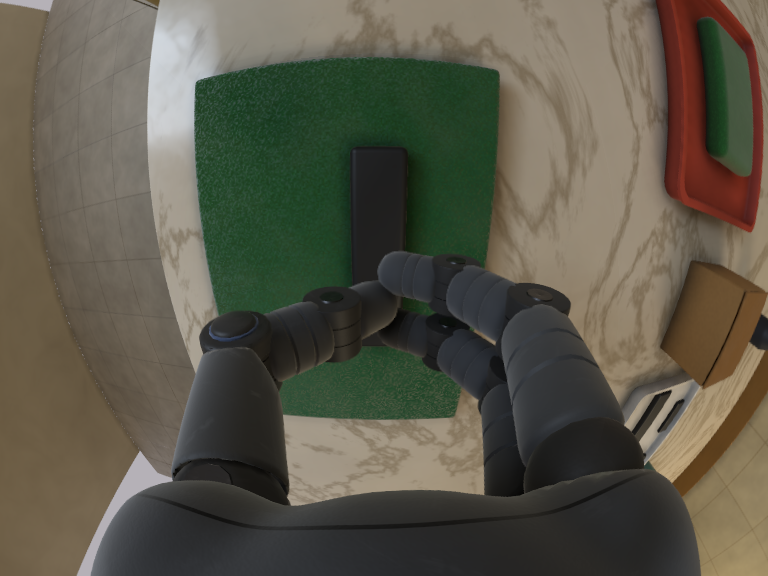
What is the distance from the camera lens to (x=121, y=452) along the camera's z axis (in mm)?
1650

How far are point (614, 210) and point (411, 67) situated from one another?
0.232m

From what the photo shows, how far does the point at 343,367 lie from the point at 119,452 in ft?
9.923

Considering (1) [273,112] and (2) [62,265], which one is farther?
(2) [62,265]

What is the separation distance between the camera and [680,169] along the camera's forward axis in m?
0.180

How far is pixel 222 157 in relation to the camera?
0.633ft

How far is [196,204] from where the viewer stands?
0.734 ft

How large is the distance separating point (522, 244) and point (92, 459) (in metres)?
3.035

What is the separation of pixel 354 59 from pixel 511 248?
7.88 inches

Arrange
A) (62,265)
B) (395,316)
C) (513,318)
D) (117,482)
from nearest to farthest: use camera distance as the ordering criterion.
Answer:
1. (513,318)
2. (395,316)
3. (62,265)
4. (117,482)

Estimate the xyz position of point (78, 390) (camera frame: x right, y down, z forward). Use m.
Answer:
(-2.343, 0.786, 1.329)

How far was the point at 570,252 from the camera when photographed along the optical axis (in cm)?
24.8

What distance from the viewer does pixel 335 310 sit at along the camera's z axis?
0.111 m

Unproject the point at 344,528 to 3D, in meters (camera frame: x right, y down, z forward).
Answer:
(-0.004, 0.026, 0.025)

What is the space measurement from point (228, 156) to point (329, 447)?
35.4 centimetres

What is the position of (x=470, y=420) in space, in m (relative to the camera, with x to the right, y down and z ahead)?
(0.107, 0.164, 0.335)

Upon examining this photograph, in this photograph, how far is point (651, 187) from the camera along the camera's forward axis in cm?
21.7

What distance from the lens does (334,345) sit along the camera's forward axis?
11.6 centimetres

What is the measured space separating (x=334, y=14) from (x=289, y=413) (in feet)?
1.265

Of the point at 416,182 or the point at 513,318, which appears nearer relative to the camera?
the point at 513,318

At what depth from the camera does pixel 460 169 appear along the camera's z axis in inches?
7.98

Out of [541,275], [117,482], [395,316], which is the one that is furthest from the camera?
[117,482]

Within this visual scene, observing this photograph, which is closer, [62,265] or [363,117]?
[363,117]
